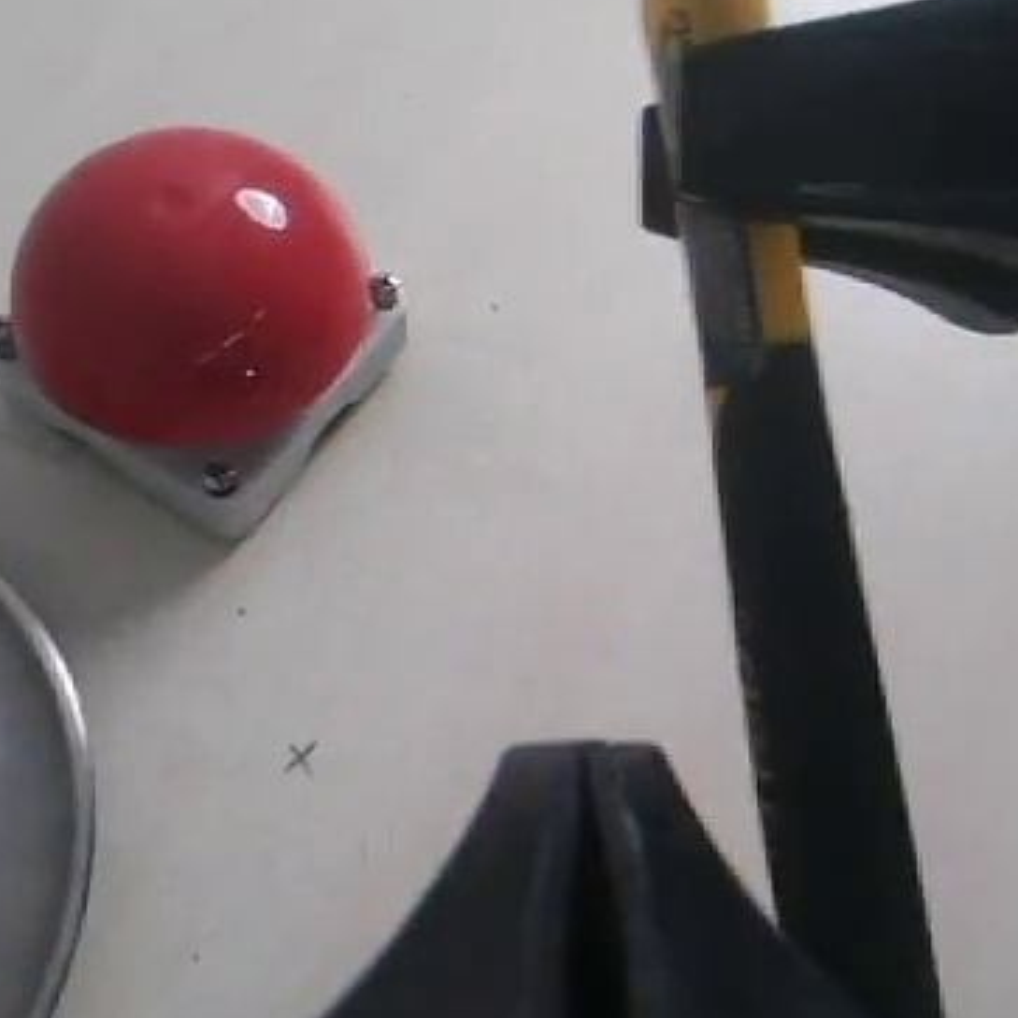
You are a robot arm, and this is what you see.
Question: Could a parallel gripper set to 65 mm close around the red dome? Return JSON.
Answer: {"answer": false}

